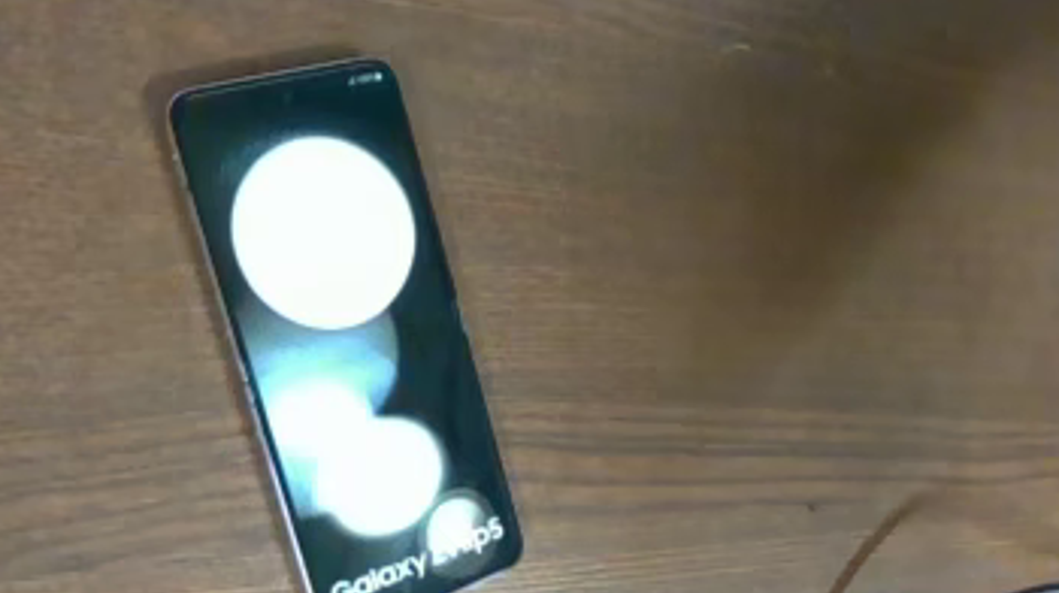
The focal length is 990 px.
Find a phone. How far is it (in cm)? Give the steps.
Pixel: (291, 140)
Opposite edges: (242, 371), (457, 310)
Apparent size = sqrt((457 - 242)^2 + (371 - 310)^2) = 223 px
Actual size: about 7.0 cm
Depth = focal length * actual size / apparent size = 990 * 7.0 / 223 = 31.1 cm
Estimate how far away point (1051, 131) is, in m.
0.457
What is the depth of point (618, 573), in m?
0.342
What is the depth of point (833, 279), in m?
0.392
